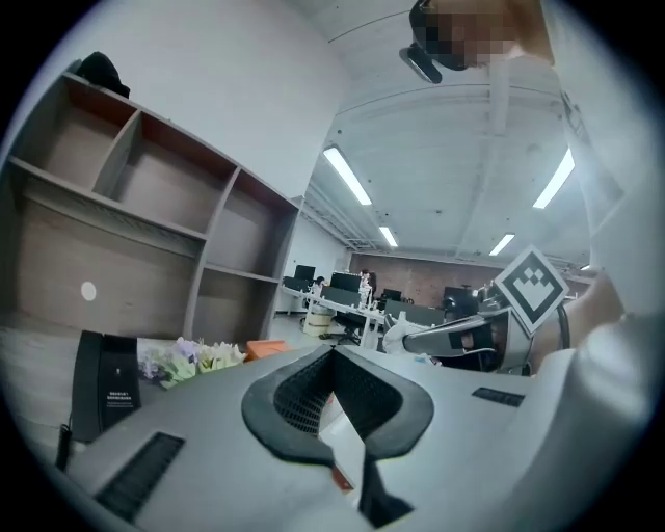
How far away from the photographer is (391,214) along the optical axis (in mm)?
3372

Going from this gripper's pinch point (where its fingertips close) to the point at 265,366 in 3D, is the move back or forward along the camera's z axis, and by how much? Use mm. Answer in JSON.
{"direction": "back", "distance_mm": 38}

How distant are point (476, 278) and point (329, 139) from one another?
16.507 ft

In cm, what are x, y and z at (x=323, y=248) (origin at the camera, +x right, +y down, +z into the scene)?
(-27.5, -56.2, 486.0)

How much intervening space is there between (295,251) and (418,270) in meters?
3.698

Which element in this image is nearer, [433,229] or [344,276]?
[344,276]

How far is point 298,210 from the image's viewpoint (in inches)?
21.67

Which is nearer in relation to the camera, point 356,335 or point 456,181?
point 456,181

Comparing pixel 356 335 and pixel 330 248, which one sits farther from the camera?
pixel 330 248

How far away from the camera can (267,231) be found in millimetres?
595

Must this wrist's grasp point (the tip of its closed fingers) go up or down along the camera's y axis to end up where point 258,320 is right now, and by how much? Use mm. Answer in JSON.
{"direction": "down", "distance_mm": 148}

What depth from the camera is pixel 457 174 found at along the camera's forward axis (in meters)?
1.683

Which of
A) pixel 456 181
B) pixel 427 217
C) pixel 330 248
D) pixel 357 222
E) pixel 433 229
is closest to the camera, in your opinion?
pixel 456 181

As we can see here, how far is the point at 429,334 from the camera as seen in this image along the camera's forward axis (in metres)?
0.156

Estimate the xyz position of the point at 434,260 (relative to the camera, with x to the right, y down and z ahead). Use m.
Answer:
(3.110, -0.197, 4.260)

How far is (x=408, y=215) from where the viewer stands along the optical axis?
3.175 m

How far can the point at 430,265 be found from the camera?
435.1cm

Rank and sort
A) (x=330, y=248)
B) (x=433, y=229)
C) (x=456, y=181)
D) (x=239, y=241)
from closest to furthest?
1. (x=239, y=241)
2. (x=456, y=181)
3. (x=433, y=229)
4. (x=330, y=248)

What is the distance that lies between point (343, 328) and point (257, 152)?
3450mm

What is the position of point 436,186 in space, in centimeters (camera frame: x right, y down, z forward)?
(168.1, -129.5, 208.2)

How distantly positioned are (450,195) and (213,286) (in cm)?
321.7

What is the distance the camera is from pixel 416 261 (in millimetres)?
4589

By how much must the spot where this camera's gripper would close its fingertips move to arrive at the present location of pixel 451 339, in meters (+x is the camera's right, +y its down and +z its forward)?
(0.119, 0.024, 0.024)

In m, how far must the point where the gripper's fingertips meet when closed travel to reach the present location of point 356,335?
3.375

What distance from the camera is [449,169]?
1682 millimetres

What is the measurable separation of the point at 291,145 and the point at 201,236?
0.590 m

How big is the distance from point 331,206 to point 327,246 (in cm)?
181.2
